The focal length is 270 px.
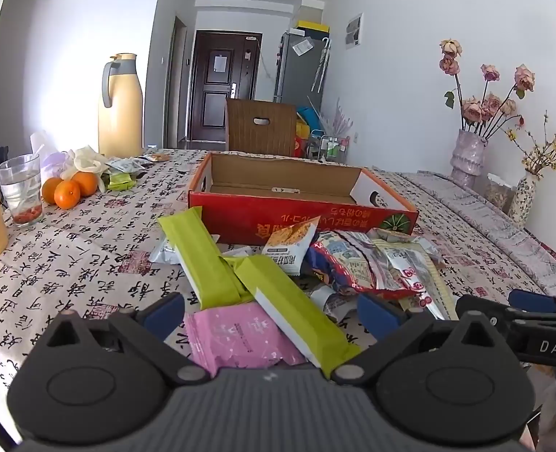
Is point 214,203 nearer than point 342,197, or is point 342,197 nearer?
point 214,203

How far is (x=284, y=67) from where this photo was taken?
2.82 metres

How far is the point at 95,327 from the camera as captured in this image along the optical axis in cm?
7.0

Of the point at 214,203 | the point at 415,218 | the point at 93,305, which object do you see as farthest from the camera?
the point at 415,218

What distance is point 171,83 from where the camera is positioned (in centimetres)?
339.6

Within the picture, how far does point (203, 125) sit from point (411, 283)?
492.4 centimetres

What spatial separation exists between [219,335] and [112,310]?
0.376 ft

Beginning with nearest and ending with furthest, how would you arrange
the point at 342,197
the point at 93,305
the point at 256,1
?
the point at 93,305, the point at 342,197, the point at 256,1

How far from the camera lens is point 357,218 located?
0.35m

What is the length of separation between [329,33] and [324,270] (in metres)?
3.48

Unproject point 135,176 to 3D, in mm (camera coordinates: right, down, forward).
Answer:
(-319, -111, 541)

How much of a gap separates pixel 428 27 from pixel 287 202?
5.058ft

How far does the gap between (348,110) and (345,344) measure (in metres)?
2.43

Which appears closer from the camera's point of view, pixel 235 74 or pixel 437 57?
pixel 437 57

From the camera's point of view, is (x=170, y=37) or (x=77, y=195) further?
(x=170, y=37)

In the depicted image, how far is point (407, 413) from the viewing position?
4.0 cm

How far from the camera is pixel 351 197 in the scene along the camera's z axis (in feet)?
1.90

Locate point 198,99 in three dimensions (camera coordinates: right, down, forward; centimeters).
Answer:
(-141.2, -227.9, 435.1)

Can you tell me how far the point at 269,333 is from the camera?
203 millimetres

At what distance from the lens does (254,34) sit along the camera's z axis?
3927mm

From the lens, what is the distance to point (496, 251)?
44.8 cm

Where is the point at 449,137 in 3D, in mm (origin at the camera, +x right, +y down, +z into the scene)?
(809, -418, 1042)

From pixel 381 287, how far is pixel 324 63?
3305 millimetres
